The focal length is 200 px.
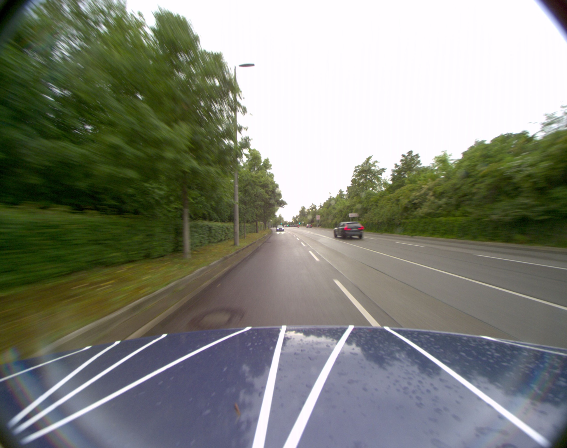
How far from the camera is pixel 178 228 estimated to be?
7590 mm

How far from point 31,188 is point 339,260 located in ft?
34.0

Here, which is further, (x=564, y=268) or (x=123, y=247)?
(x=564, y=268)

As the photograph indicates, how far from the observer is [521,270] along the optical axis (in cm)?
616

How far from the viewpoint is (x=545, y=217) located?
8.90 m

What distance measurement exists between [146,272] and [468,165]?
19.6 meters

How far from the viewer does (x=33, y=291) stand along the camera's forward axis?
10.9 feet

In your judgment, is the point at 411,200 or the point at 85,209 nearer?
the point at 85,209

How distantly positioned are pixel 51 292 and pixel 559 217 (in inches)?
674

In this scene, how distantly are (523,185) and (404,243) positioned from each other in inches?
251

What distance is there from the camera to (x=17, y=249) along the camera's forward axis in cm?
308

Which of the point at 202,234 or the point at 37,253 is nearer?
the point at 37,253

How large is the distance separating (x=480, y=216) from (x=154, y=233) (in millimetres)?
17041

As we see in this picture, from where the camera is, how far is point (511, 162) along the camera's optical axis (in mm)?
10795

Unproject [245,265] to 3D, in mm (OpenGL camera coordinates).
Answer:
(-1689, -1698, -8583)

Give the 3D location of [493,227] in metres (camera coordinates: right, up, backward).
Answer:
(11.83, -0.06, -11.28)

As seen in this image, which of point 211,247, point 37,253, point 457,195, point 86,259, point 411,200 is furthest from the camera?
point 411,200

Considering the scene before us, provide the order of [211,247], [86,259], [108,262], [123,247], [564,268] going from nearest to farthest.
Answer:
[86,259]
[108,262]
[123,247]
[564,268]
[211,247]

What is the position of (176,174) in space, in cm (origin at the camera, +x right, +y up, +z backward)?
(-242, 117, -447)

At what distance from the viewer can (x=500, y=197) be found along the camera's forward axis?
1218cm

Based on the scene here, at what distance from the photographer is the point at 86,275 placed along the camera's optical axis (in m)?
4.27

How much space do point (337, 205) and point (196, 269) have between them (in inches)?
2031

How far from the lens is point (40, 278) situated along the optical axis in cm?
344
